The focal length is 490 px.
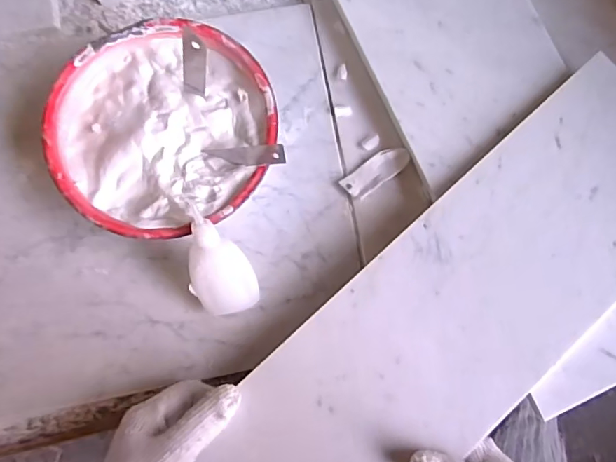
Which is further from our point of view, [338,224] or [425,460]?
[338,224]

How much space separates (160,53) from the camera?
1.334ft

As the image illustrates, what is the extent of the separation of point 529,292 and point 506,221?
0.190ft

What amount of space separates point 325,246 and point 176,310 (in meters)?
0.13

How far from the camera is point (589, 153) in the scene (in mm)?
371

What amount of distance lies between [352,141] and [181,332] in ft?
0.69

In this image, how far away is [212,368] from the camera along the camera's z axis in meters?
0.40

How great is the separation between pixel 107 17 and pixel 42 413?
0.34m

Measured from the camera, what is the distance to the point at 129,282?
1.369ft

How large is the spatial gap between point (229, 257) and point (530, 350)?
0.778ft

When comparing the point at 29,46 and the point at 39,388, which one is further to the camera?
the point at 29,46

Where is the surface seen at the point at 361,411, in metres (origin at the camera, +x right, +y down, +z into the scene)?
(0.042, 0.133, 0.355)

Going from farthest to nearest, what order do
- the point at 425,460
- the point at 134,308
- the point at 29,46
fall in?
the point at 29,46, the point at 134,308, the point at 425,460

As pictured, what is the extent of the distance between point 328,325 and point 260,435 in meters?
0.09

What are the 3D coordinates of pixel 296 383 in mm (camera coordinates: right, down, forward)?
(-6, 113, 361)

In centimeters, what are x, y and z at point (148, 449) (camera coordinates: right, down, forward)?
(-10.2, 14.5, 33.5)

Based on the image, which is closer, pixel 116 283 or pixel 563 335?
pixel 563 335

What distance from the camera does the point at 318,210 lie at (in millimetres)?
412

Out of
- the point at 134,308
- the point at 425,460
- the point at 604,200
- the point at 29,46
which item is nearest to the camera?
the point at 425,460

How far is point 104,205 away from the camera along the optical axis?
0.38 metres

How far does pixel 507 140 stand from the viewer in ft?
1.24

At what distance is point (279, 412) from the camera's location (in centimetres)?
35.9

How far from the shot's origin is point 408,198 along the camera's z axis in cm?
40.5
